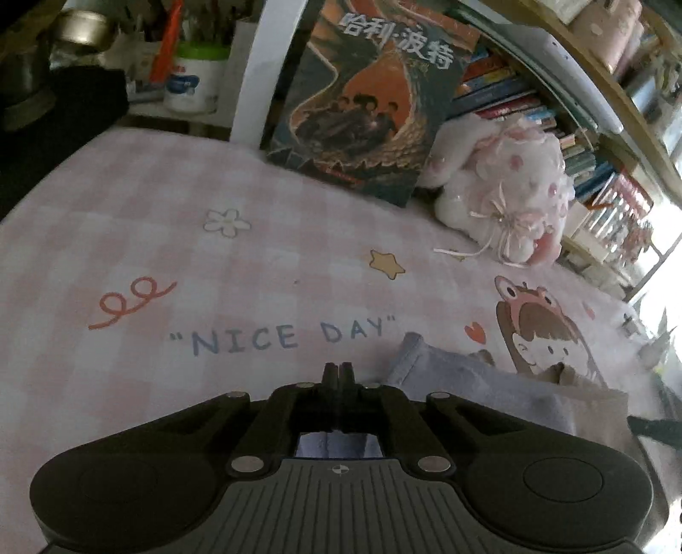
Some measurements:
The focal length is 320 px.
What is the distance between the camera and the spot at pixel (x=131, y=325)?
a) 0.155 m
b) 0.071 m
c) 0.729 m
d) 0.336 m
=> a) 0.155 m
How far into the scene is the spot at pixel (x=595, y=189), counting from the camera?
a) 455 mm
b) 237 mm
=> a) 455 mm
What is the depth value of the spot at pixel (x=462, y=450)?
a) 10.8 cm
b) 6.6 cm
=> b) 6.6 cm
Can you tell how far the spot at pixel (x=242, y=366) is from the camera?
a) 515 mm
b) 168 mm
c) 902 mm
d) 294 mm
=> b) 168 mm
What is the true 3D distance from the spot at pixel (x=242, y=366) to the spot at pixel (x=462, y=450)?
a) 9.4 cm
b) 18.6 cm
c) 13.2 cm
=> c) 13.2 cm
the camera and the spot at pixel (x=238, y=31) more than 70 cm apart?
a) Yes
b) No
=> b) No
